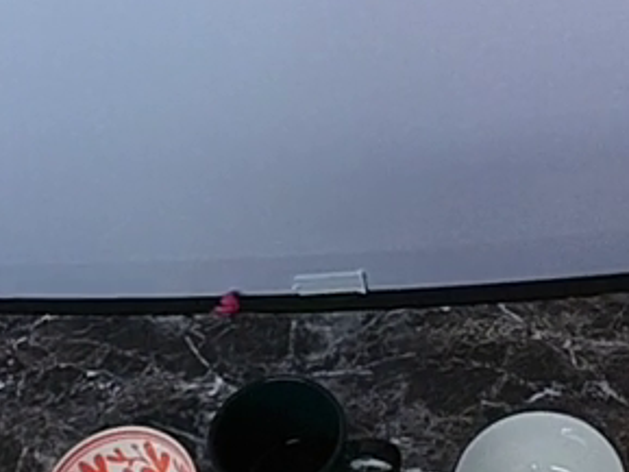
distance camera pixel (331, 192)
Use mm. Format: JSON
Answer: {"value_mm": 596}
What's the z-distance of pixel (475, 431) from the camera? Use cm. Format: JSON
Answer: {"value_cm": 53.5}
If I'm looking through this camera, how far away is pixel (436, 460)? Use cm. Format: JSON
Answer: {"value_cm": 52.3}
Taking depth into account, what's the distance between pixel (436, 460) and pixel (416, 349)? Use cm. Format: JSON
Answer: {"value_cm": 10.3}
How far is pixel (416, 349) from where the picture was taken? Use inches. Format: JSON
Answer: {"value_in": 23.5}
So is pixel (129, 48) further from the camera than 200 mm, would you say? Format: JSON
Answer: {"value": true}
